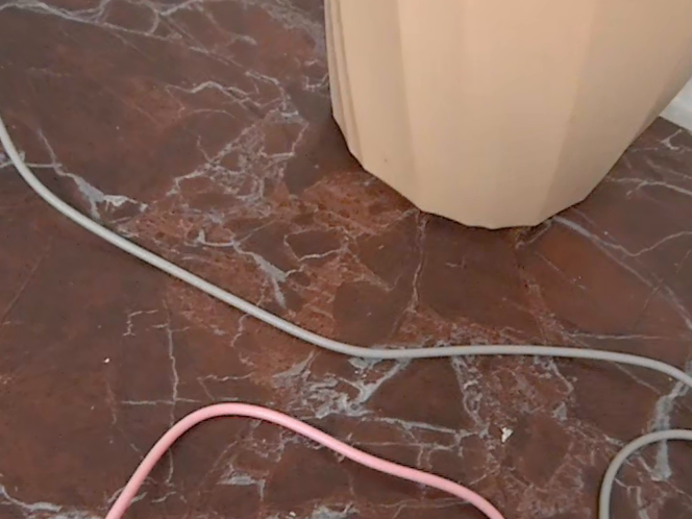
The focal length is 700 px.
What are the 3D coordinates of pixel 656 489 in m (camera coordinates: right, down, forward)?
(0.134, 0.093, 0.286)

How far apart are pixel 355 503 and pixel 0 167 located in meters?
0.215

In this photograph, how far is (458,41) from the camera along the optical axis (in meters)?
0.267

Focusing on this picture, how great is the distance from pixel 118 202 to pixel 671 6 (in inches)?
9.44

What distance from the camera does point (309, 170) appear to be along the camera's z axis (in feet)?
1.195

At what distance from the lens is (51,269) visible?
31.0 centimetres

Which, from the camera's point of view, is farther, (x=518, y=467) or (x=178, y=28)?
(x=178, y=28)

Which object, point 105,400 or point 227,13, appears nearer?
point 105,400

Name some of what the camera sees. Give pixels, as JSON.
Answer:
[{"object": "white cable", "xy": [183, 272]}]

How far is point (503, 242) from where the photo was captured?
0.355 metres

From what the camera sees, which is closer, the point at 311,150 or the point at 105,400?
the point at 105,400

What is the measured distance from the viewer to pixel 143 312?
11.96 inches

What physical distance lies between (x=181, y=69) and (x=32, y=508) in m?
0.226

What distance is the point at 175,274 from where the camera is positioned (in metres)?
0.316

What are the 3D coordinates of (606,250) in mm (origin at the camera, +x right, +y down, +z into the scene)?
(136, -3, 362)

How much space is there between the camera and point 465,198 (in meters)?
0.334

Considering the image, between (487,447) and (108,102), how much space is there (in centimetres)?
24.3

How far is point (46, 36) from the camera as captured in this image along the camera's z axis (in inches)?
15.42
